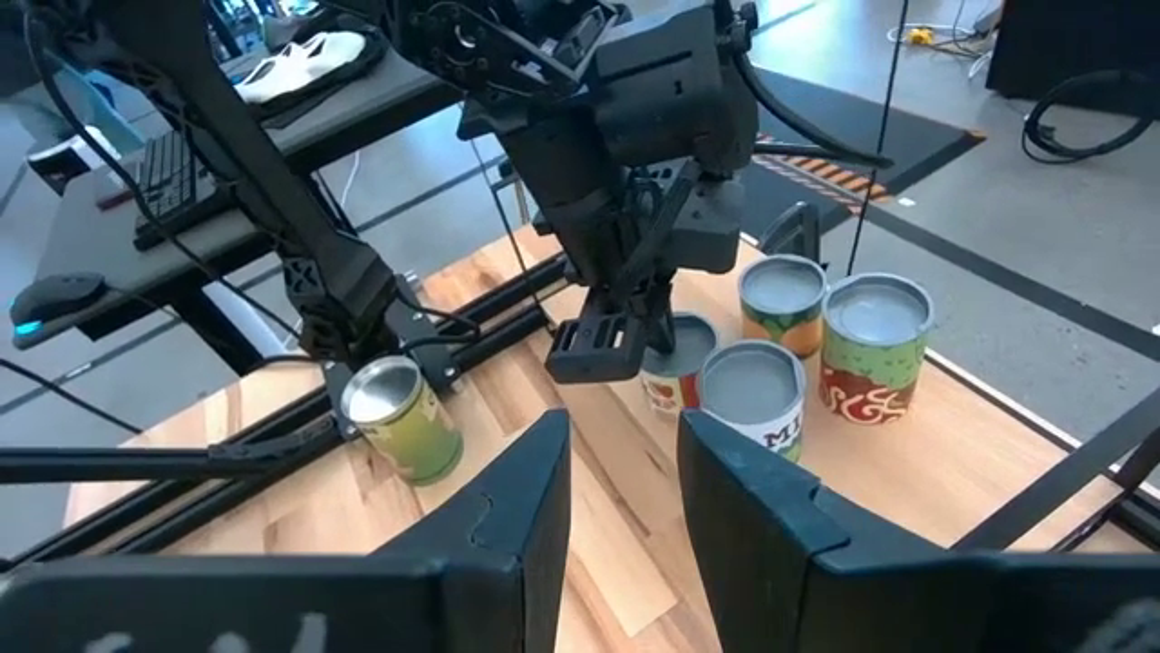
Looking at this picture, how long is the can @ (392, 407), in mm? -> About 116 millimeters.
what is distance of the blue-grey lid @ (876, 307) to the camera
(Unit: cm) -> About 37.8 centimeters.
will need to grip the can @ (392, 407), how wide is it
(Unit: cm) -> About 6.4 centimeters.
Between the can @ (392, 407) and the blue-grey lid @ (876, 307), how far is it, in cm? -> About 35.6 centimeters.
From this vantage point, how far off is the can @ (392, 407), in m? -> About 0.464 meters.
